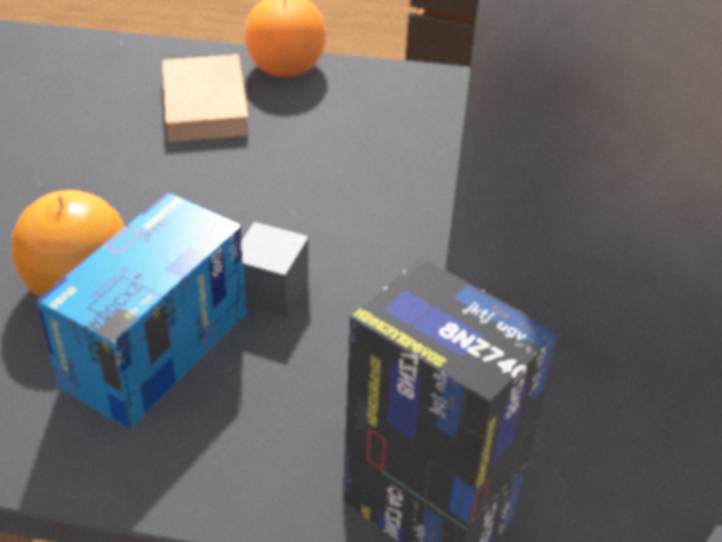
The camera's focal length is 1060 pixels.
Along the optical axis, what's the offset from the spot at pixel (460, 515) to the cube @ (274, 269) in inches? The depth of the cube @ (274, 269) exceeds that of the spot at pixel (460, 515) by 6.6 inches.
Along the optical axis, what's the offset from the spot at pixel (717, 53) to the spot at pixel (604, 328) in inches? The depth of the spot at pixel (604, 328) exceeds that of the spot at pixel (717, 53) by 5.9 inches.
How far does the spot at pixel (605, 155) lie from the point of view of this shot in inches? The range from the camera to the spot at pixel (605, 155) is 25.3 inches.
